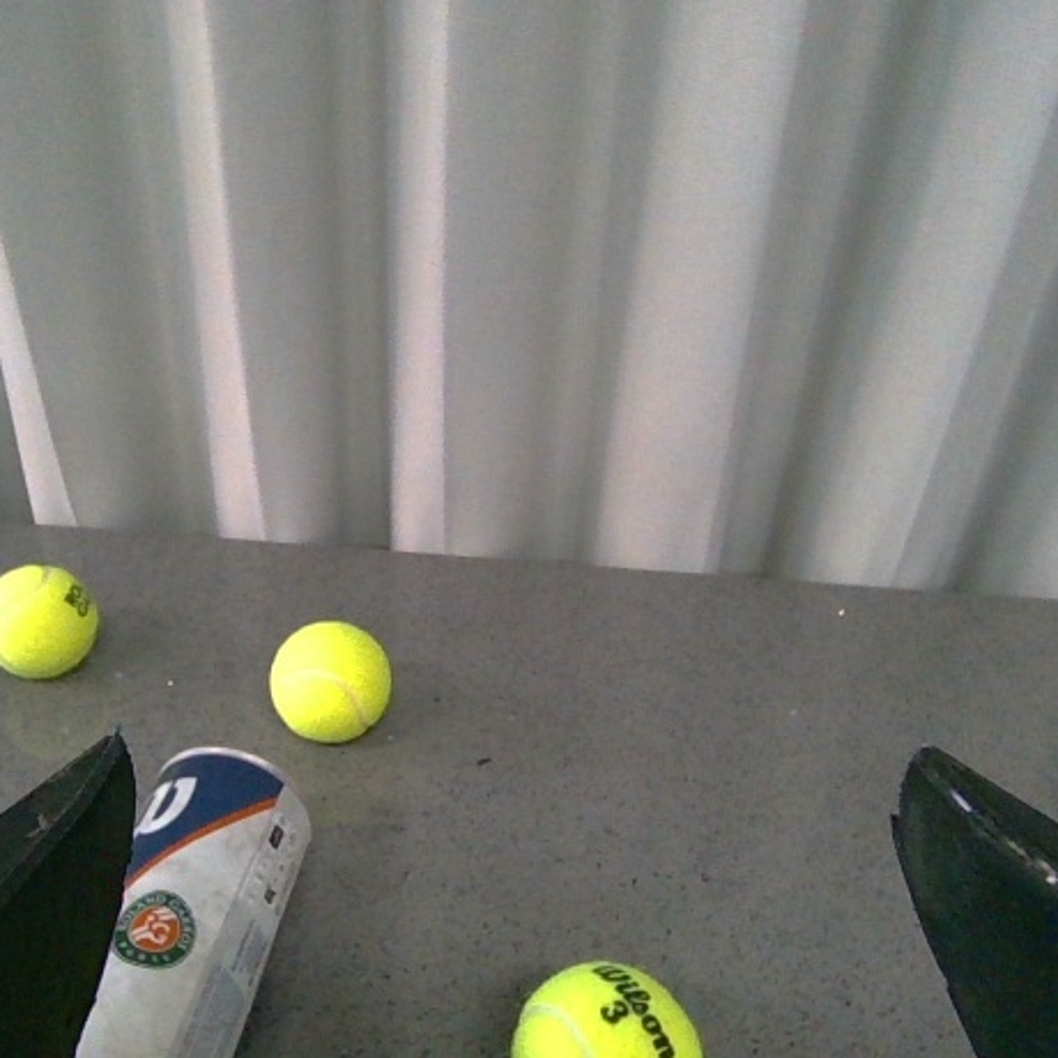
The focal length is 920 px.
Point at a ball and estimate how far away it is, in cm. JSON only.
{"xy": [601, 1033], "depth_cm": 30.3}
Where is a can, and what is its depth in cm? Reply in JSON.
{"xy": [224, 833], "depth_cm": 37.0}
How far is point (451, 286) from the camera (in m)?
0.599
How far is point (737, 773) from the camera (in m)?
0.505
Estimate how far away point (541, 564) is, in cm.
69.8
